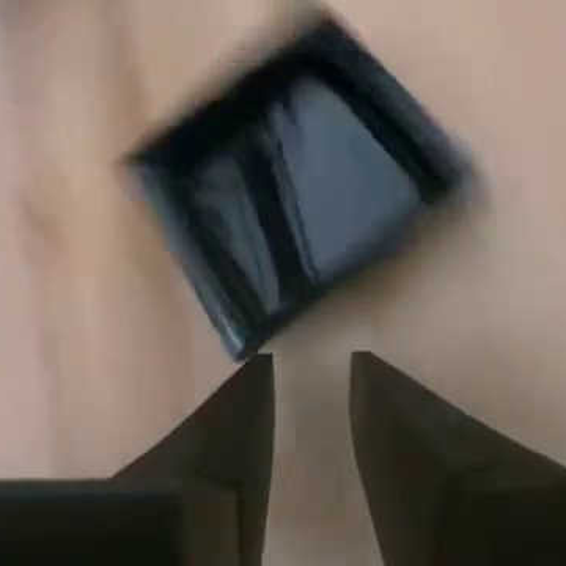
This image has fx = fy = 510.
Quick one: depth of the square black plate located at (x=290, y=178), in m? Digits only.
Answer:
0.120
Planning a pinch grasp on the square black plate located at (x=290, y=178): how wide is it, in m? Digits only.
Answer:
0.063
